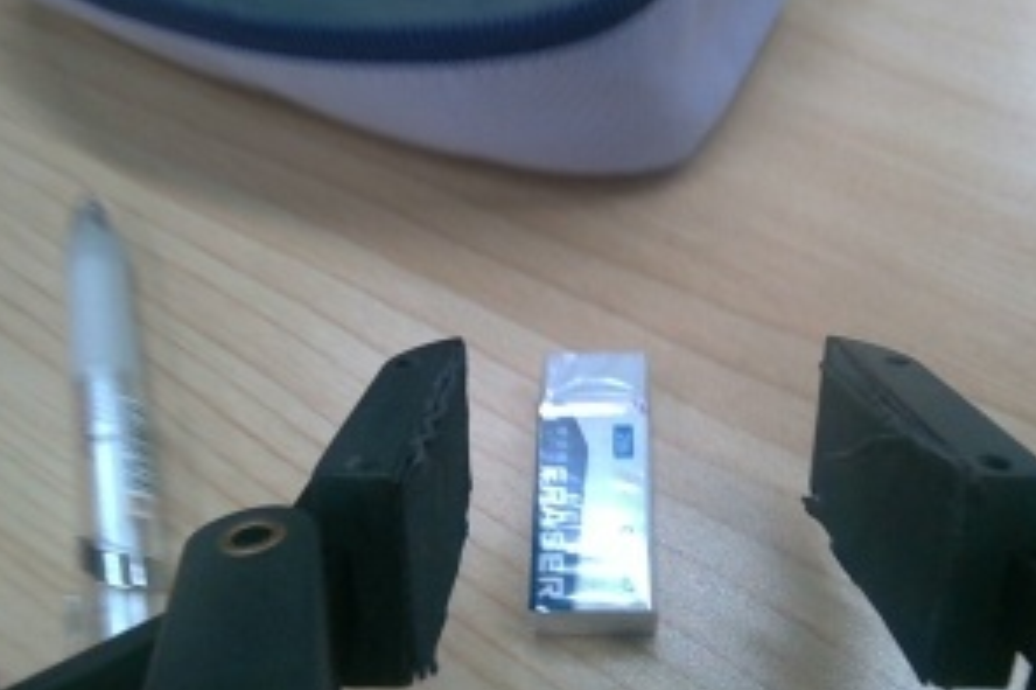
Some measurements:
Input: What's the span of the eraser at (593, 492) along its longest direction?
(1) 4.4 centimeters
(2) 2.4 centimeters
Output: (1)
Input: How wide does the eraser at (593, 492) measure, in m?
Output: 0.018 meters
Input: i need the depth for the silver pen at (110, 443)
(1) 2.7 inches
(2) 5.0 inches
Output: (2)
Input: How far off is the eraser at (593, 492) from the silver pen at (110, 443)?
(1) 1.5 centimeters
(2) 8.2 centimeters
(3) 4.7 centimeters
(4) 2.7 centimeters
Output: (2)
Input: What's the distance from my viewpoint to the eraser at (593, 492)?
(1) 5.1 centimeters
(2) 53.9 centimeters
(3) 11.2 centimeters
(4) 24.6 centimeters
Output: (3)
